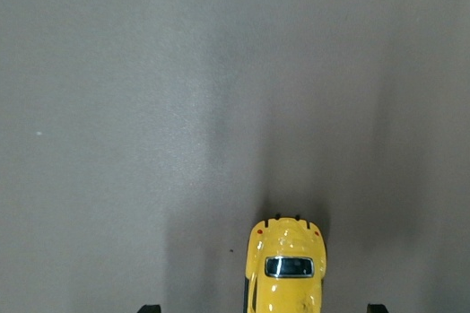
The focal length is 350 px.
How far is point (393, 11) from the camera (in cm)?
20.1
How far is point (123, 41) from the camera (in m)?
0.187
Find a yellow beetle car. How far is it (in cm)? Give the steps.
Pixel: (285, 272)
Endpoints: (244, 301), (320, 306)
Size in pixels = sqrt((320 - 244)^2 + (306 - 301)^2) = 76 px
Actual size ≈ 4.2 cm
Depth = focal length * actual size / size in pixels = 350 * 4.2 / 76 = 19.3 cm
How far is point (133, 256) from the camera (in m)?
0.204
